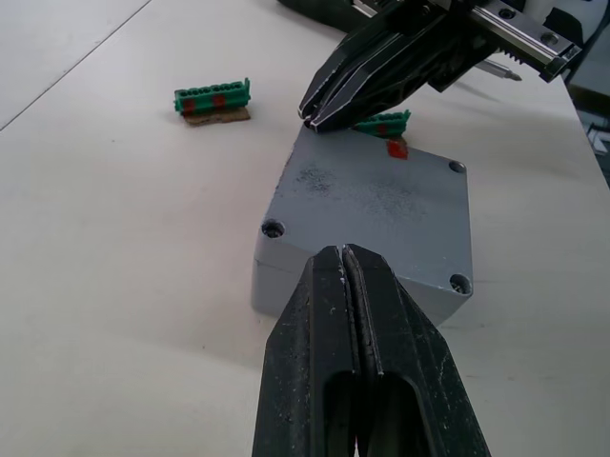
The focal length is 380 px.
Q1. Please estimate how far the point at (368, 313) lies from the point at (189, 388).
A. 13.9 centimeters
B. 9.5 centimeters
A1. B

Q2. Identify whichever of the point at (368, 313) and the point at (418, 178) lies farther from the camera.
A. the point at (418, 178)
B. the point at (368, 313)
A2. A

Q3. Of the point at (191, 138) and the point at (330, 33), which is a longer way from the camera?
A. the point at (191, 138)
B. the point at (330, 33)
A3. B

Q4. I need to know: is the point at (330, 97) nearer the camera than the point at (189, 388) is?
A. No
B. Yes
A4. A

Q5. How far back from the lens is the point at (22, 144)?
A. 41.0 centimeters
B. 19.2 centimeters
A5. B

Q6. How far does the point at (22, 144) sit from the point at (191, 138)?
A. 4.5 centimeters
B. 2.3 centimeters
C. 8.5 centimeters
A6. C

